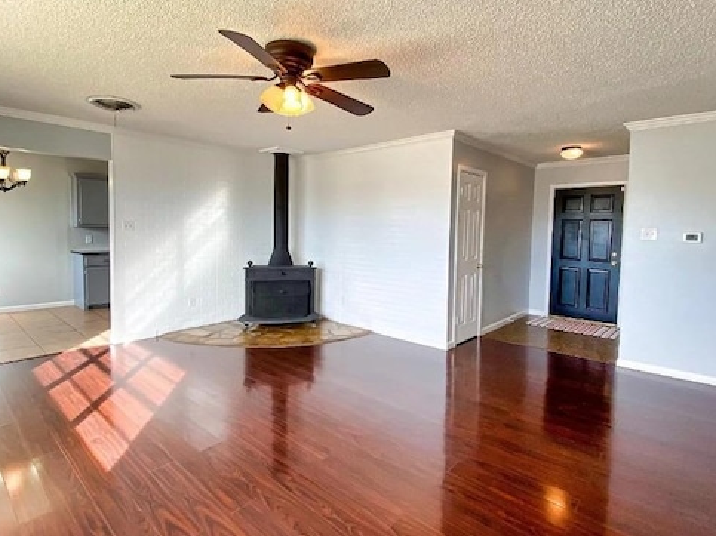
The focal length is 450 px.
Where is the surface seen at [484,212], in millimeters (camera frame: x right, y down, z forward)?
(1570, -688, 5547)

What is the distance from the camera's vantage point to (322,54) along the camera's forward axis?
2.70 metres

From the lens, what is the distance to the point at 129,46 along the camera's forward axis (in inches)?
106

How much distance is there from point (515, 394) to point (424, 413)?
90 centimetres

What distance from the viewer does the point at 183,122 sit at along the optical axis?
15.0 feet

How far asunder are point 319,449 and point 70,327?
15.0ft

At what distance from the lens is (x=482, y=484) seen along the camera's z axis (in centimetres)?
234

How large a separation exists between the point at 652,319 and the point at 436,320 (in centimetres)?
210

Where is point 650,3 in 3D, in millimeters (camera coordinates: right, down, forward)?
(1356, -1226, 2075)

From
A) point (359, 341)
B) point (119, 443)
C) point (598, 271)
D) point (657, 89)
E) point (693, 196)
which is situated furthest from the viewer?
point (598, 271)

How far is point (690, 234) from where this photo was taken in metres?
3.99

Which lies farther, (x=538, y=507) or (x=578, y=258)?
(x=578, y=258)

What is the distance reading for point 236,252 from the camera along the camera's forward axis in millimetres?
6216

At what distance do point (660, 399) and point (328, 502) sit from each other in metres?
2.95

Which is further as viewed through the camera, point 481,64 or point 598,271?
point 598,271

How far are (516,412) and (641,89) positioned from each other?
2.54m

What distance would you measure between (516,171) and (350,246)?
2.63 metres

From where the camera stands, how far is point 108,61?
2.95 m

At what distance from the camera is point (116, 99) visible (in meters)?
3.80

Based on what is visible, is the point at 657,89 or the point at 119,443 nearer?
the point at 119,443

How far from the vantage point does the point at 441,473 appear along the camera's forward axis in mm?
2452

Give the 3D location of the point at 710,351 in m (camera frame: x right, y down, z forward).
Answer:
(3.14, 0.75, 3.93)

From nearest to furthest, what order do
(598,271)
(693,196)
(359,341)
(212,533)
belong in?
1. (212,533)
2. (693,196)
3. (359,341)
4. (598,271)
